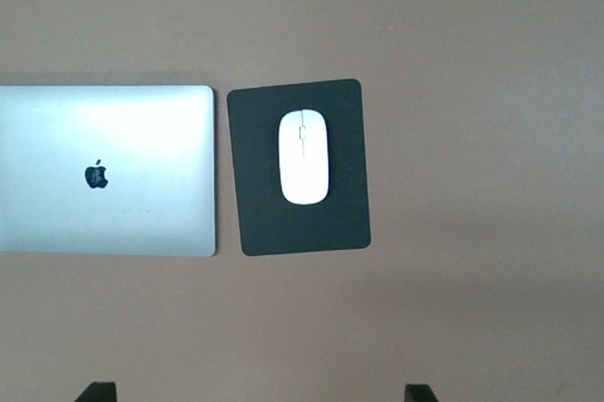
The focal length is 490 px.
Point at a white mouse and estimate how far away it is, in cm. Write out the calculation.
Location: (302, 128)
Edges: (302, 109), (305, 204)
Span in the image = √((305 − 302)² + (204 − 109)²) = 95 px
Real span ≈ 11.4 cm
Depth = focal length × real span ÷ span in the image = 490 × 11.4 ÷ 95 = 58.8 cm
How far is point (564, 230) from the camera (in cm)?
60.0
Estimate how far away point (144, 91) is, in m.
0.595
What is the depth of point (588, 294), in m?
0.610
